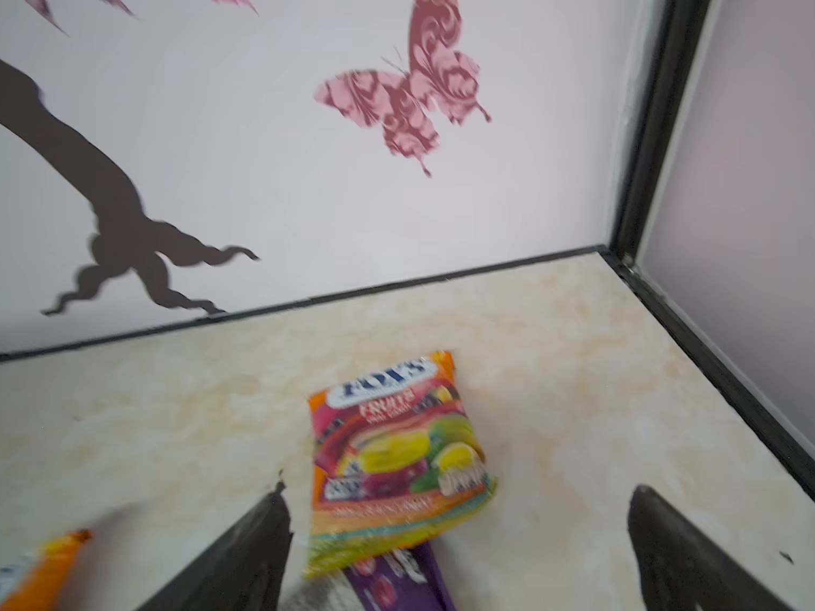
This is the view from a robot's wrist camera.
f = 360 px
**Question:** Suppose the picture is spun 180°: on which side of the purple packet located at (395, 581) does the orange snack packet located at (29, 588) land, left or right? Format: JSON
**Answer:** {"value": "right"}

**Question:** An instruction says 'move ___ from the orange snack packet located at (29, 588) to reach the purple packet located at (395, 581)' in the camera's view. Which word would make it wrong, right or left? Format: JSON
**Answer:** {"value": "left"}

